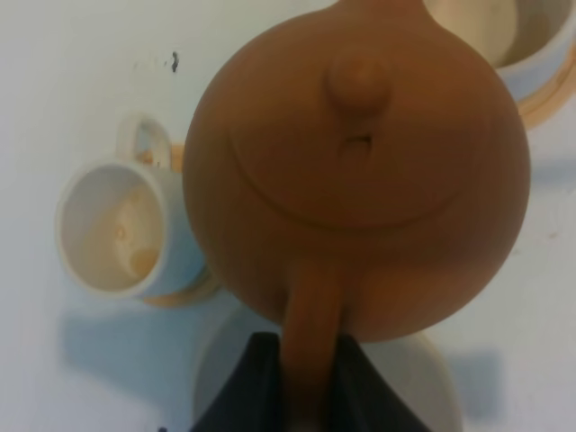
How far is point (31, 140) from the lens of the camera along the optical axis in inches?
11.22

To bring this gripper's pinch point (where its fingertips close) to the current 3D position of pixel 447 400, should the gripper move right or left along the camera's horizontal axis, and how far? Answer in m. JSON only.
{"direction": "right", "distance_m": 0.053}

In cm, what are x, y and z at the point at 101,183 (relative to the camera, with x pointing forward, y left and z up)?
(22.8, 7.9, 1.5)

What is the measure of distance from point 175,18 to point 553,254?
0.628 feet

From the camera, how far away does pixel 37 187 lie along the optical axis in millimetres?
282

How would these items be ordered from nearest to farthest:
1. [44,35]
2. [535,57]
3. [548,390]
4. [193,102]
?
[535,57] < [548,390] < [193,102] < [44,35]

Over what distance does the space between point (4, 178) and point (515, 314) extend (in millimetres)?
255

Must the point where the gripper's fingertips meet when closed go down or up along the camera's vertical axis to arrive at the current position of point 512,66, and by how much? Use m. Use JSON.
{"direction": "up", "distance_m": 0.076}

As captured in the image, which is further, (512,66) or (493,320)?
(493,320)

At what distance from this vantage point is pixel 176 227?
0.208 meters

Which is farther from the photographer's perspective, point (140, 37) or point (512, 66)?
point (140, 37)

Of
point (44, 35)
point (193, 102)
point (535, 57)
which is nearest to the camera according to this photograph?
point (535, 57)

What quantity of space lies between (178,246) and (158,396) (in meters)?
0.082

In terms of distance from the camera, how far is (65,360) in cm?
27.1

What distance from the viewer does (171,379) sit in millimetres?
249

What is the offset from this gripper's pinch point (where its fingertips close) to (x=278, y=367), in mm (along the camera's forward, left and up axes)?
(-22, 6, 3)

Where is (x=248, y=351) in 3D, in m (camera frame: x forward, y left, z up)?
(0.109, 0.009, -0.026)

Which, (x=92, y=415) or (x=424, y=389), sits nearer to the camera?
(x=424, y=389)

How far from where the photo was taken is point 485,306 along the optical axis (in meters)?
0.202

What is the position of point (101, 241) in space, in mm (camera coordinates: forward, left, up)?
(238, 83, -10)

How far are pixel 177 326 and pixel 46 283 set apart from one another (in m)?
0.079

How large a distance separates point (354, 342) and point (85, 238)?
15.6cm

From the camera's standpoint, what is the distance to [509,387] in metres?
0.198

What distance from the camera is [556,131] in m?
0.197

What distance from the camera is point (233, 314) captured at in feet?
0.784

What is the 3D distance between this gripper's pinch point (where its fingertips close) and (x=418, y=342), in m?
0.097

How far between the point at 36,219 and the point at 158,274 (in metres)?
0.111
